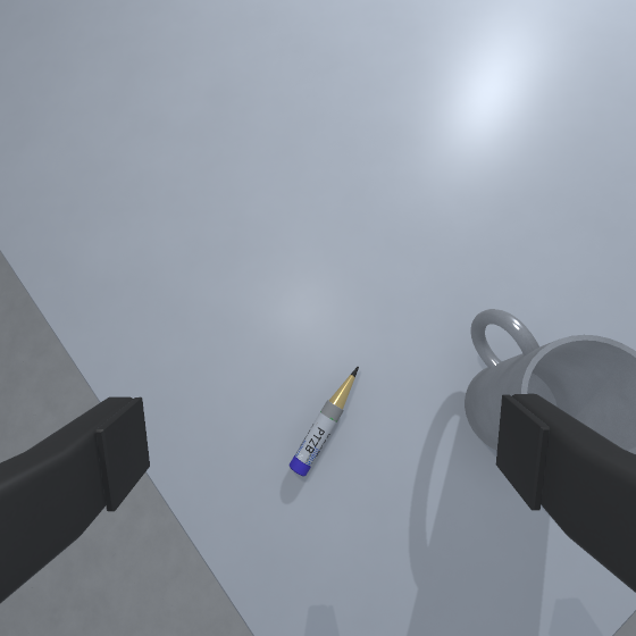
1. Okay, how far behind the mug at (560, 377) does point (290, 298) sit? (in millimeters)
Around 73 mm.
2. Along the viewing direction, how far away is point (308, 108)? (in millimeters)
Around 396 mm.
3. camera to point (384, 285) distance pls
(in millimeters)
Around 336 mm.
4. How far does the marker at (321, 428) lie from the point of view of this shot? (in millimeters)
Around 295 mm.
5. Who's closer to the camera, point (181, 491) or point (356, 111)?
Point (181, 491).
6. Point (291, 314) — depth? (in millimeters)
Around 339 mm.
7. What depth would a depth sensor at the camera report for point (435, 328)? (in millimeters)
Around 321 mm.
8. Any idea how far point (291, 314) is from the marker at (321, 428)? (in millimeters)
Around 106 mm.
